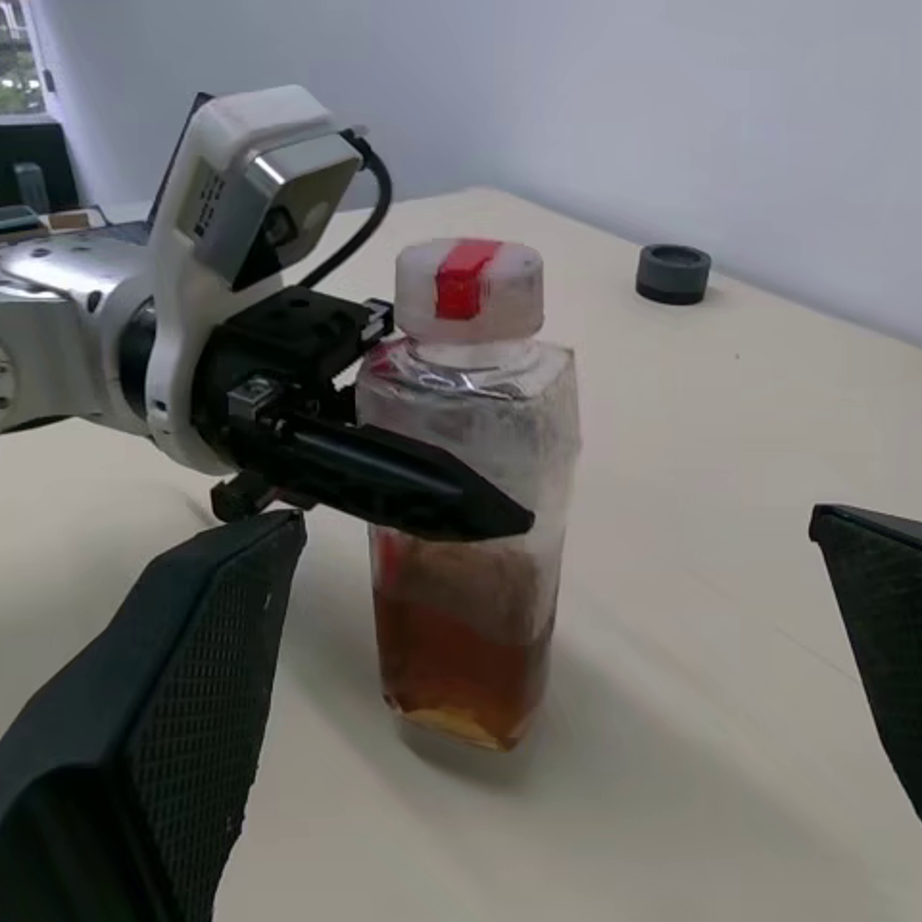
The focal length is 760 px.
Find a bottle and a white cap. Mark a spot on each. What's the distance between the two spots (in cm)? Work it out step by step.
Bottle: pixel (469, 385), depth: about 20.3 cm
White cap: pixel (461, 289), depth: about 19.4 cm
Offset across the image: about 2.4 cm
Depth offset = 20.3 - 19.4 = 0.9 cm
Total distance = sqrt(offset across the image^2 + depth offset^2) = sqrt(2.4^2 + 0.9^2) = 2.6 cm
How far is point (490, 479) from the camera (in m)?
0.212
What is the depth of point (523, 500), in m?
0.217
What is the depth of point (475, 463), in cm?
21.0
